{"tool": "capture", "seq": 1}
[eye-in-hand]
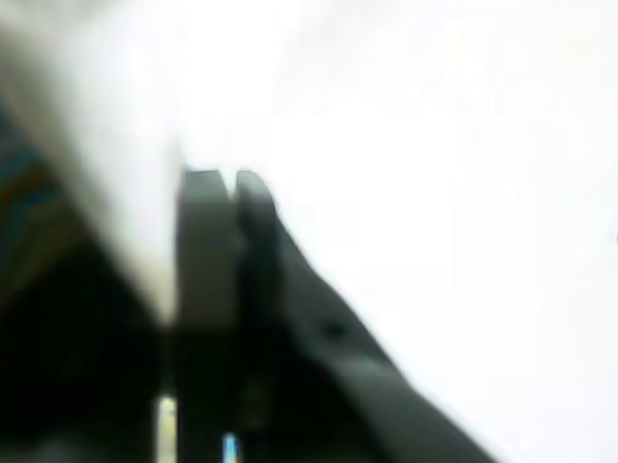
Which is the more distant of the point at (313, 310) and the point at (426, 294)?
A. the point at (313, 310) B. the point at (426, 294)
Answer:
B. the point at (426, 294)
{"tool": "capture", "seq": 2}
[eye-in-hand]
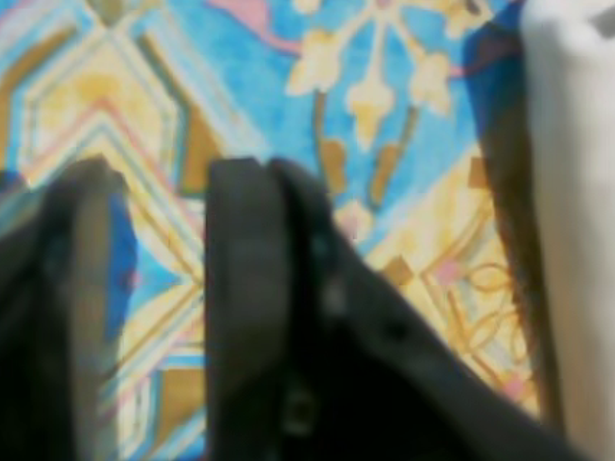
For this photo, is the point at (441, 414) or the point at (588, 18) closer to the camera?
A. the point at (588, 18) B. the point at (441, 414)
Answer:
B. the point at (441, 414)
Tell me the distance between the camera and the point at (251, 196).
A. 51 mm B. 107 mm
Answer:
B. 107 mm
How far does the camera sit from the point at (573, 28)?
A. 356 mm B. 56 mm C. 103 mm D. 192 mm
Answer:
D. 192 mm
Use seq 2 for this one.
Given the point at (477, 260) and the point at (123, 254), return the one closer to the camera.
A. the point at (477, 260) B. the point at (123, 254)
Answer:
B. the point at (123, 254)
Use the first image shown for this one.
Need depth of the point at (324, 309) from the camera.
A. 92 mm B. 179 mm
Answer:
A. 92 mm
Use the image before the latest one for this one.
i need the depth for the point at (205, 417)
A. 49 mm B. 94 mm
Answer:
B. 94 mm
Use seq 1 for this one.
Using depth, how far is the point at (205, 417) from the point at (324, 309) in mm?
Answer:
21 mm
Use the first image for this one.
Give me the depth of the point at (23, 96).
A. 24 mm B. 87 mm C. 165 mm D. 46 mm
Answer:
B. 87 mm
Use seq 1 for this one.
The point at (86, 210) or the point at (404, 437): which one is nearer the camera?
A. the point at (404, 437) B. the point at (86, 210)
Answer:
A. the point at (404, 437)
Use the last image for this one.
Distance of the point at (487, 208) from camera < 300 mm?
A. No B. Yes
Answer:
B. Yes
